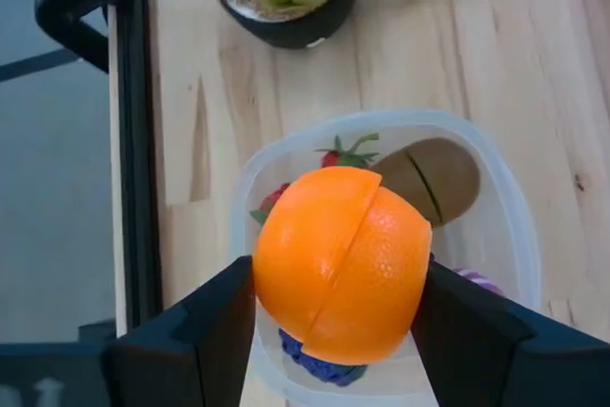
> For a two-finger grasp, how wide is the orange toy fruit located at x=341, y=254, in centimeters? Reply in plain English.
A grasp on the orange toy fruit located at x=341, y=254 requires a jaw opening of about 4.3 cm.
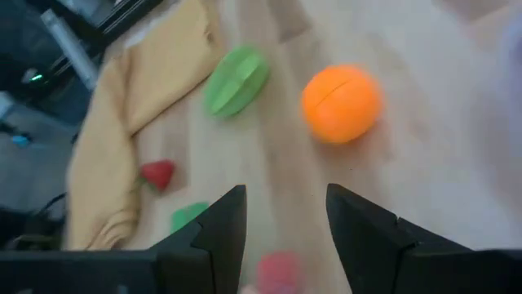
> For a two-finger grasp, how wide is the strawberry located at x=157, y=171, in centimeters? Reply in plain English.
A grasp on the strawberry located at x=157, y=171 requires a jaw opening of about 2.8 cm.
